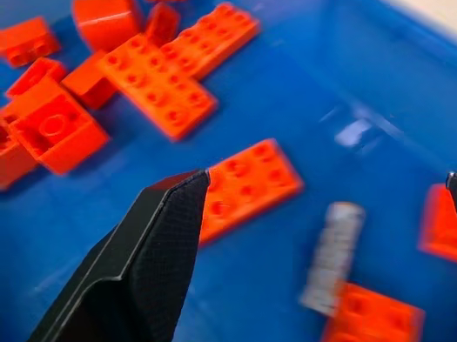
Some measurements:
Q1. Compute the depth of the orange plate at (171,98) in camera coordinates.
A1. 18.6cm or so.

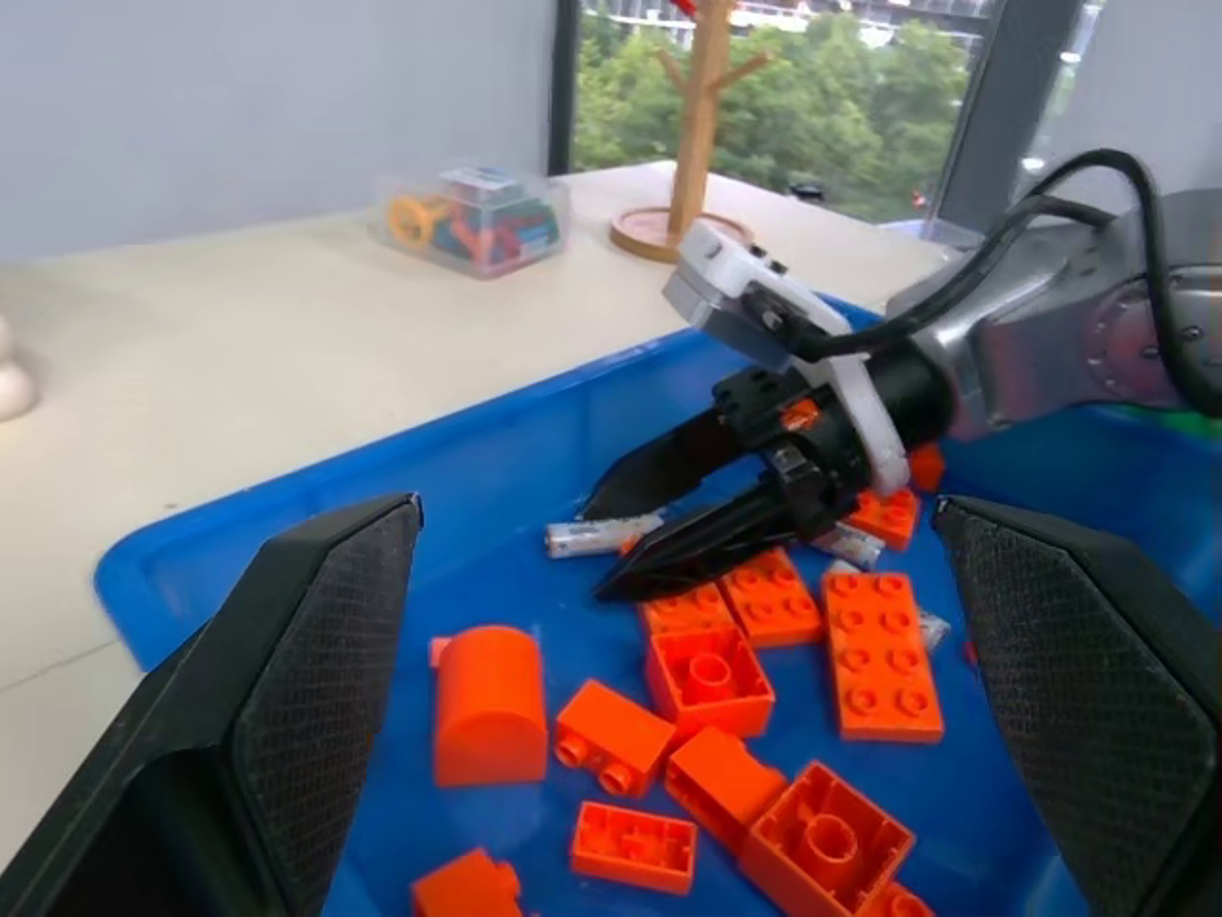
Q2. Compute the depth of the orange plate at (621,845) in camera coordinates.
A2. 19.5cm or so.

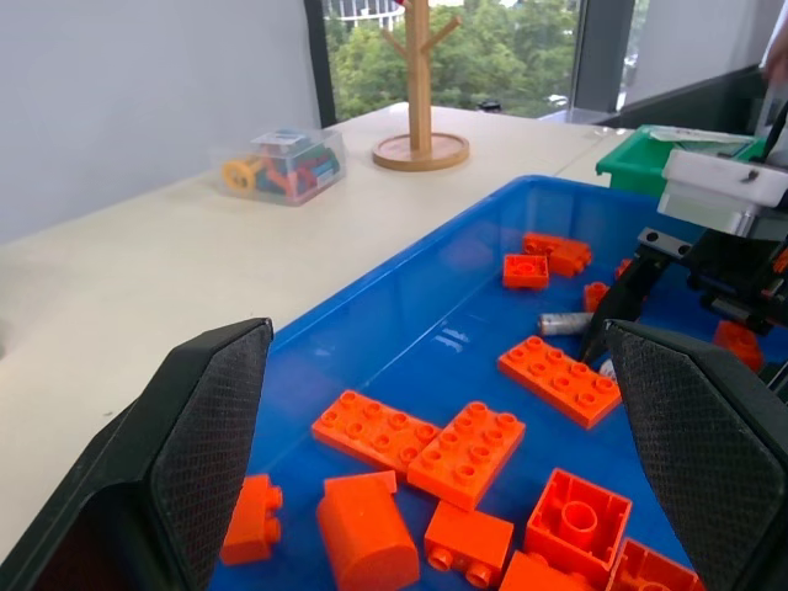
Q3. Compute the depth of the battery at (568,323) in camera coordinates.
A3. 29.5cm or so.

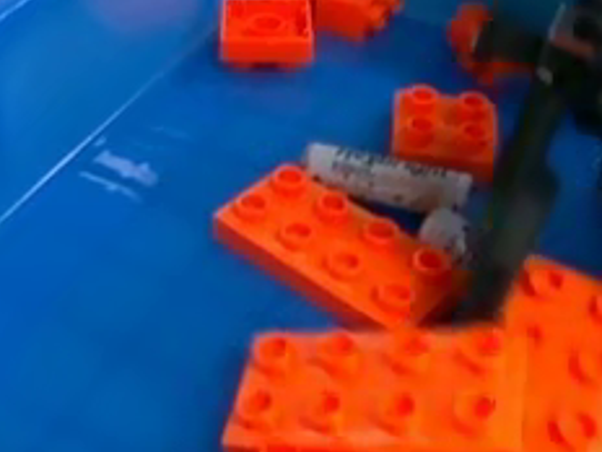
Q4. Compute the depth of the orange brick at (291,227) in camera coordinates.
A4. 26.6cm or so.

